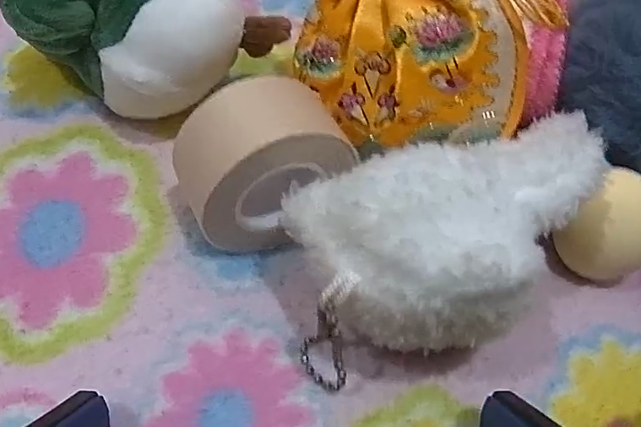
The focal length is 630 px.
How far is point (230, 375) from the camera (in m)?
0.161
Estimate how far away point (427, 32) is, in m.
0.165
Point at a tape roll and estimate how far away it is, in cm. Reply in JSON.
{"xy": [262, 135], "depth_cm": 16.1}
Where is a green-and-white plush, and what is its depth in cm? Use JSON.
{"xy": [126, 5], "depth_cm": 17.6}
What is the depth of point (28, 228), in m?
0.181
